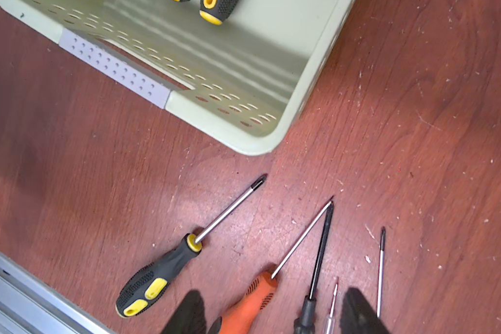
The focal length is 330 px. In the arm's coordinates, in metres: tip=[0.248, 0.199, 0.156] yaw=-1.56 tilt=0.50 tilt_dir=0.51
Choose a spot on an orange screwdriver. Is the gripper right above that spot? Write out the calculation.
Orange screwdriver: pixel (231, 327)
Spot straight below the gripper: (322, 186)
Error right in the picture ≈ -0.064 m
Error up in the picture ≈ -0.097 m
Picture right, in the arm's axes = (cos(yaw), sin(yaw)) = (cos(-1.56), sin(-1.56)) = (0.011, -1.000)
Picture up, in the arm's axes = (-sin(yaw), cos(yaw)) = (1.000, 0.011)
Move = error right * picture right + error up * picture up = -0.064 * (0.011, -1.000) + (-0.097) * (1.000, 0.011) = (-0.098, 0.063) m
Target = tip + move = (0.248, 0.199) + (-0.098, 0.063) = (0.150, 0.262) m
Distance to move = sqrt((-0.098)^2 + 0.063^2) = 0.117 m
Lined up (within 0.02 m)? 0.117 >= 0.02, so no
